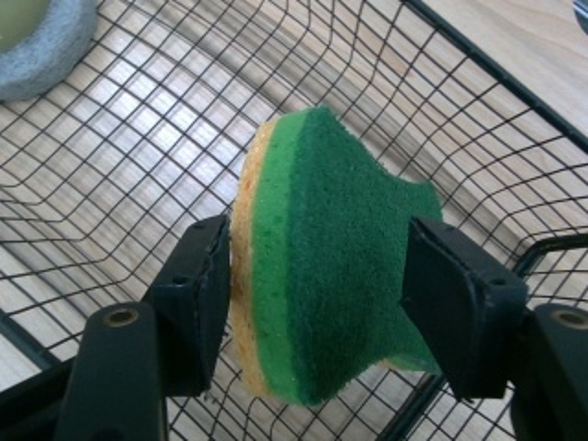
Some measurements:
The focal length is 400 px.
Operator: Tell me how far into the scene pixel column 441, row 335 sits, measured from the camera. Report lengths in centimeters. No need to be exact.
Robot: 8
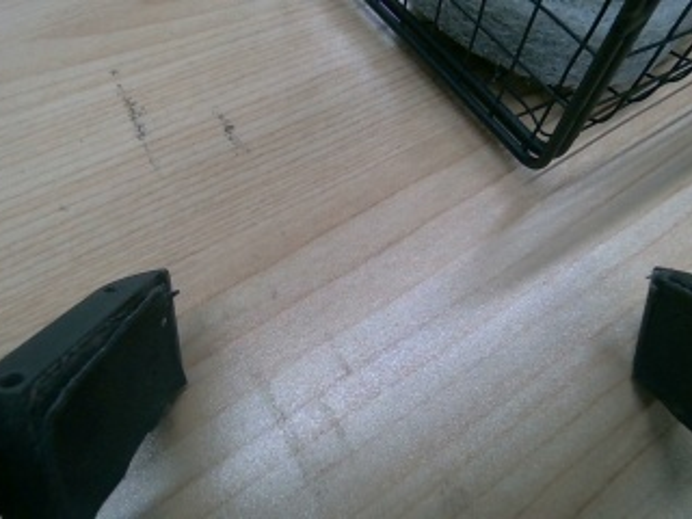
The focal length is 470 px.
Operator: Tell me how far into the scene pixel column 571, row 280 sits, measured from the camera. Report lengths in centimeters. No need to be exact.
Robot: 11
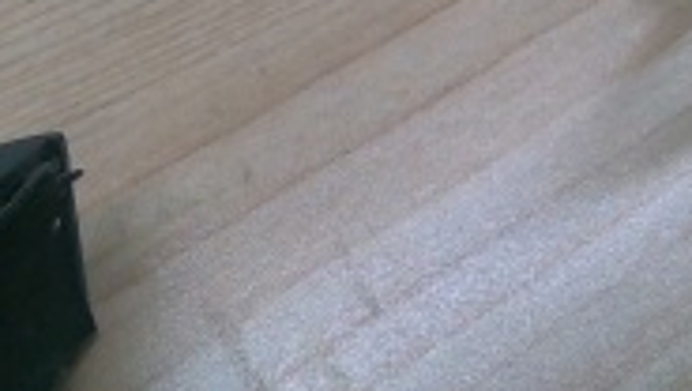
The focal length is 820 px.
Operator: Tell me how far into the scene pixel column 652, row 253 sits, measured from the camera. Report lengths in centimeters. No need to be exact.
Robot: 10
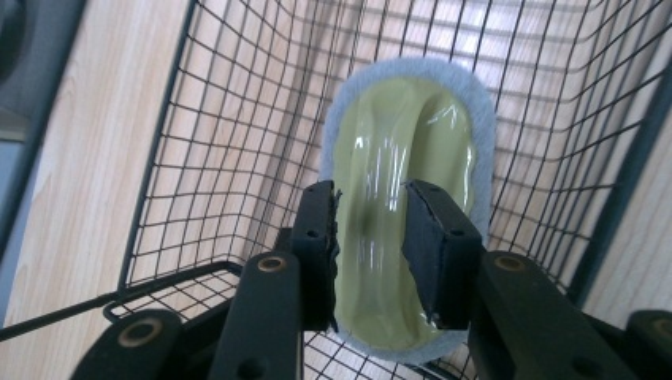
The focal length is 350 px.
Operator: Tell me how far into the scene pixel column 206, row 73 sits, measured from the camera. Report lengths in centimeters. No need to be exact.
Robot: 23
